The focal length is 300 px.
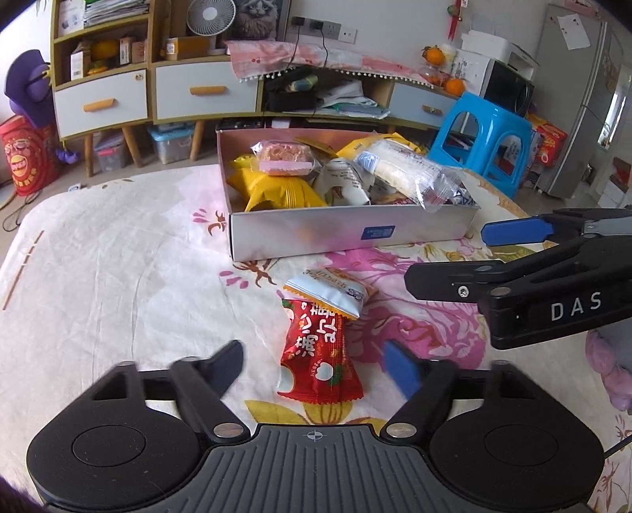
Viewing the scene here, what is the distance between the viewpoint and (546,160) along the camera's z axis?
132.6 centimetres

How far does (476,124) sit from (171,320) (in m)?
1.657

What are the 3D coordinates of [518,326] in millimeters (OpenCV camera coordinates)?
(63, 17, 76)

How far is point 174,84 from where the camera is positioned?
0.758 m

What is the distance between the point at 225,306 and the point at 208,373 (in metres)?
0.110

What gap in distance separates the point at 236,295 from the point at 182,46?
3.185ft

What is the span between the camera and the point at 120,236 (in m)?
0.233

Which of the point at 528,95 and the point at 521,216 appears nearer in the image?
the point at 521,216

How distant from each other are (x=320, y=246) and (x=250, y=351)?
0.107 m

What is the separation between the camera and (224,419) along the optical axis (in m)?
0.064

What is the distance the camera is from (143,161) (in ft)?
3.164

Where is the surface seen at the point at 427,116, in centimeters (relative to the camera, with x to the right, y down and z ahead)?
(52.4, -73.5, 117.0)

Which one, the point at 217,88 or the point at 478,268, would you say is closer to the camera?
the point at 478,268

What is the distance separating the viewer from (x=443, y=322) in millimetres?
214

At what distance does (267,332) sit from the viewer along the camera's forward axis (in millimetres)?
193

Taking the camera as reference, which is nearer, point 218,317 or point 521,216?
point 218,317

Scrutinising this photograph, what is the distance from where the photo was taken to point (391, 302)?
0.224 meters

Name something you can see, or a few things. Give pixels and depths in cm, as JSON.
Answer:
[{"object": "red snack packet", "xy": [318, 355], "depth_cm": 15.7}]
